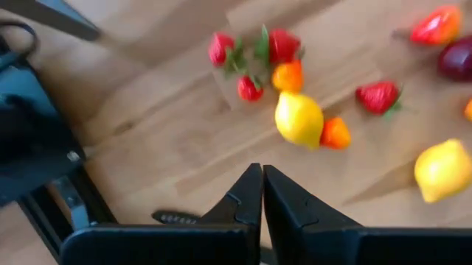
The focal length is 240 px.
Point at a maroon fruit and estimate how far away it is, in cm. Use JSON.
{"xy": [454, 62], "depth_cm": 20.8}
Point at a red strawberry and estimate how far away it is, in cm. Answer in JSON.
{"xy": [377, 95], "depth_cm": 21.9}
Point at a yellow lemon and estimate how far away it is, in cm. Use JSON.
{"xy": [443, 165], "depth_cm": 21.9}
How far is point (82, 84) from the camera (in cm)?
25.6
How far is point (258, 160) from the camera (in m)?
0.260
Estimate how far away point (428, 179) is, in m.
0.226
